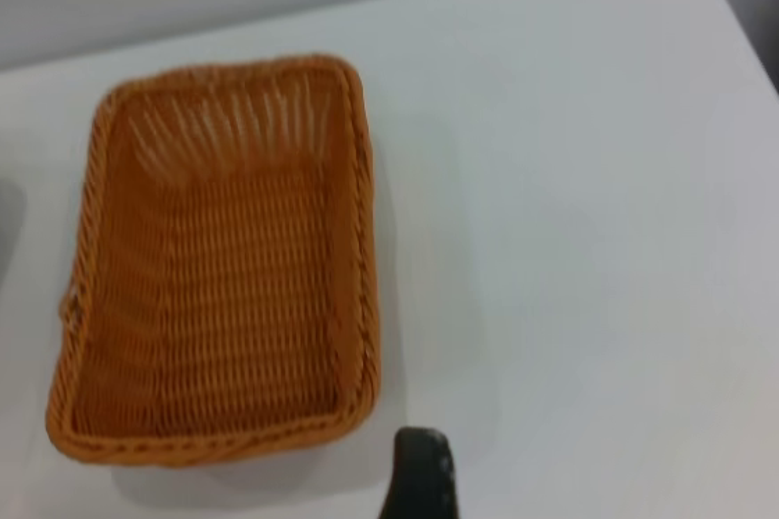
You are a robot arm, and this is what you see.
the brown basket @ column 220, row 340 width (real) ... 196mm.
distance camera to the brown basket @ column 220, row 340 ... 589mm.
